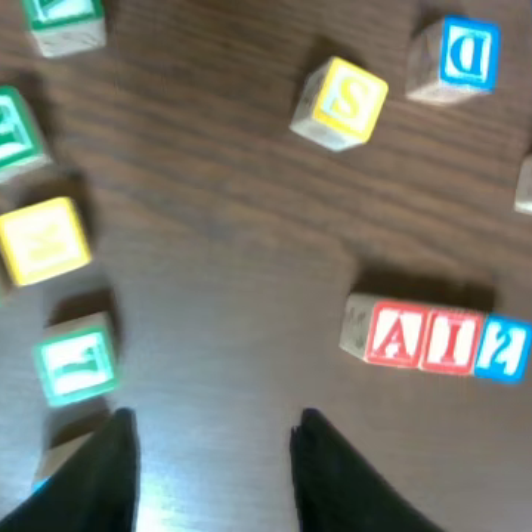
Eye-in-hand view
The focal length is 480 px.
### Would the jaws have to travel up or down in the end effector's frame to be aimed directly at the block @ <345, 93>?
up

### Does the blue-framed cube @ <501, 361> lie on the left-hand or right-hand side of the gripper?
right

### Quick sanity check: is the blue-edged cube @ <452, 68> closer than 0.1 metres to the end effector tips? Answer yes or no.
no

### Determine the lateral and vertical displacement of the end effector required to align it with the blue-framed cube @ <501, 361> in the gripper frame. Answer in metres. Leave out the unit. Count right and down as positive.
[0.149, 0.078]

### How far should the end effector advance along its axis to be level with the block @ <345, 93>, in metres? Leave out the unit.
0.159

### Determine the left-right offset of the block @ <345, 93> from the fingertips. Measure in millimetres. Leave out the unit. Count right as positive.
61

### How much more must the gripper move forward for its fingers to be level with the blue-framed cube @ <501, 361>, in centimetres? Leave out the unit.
12.7

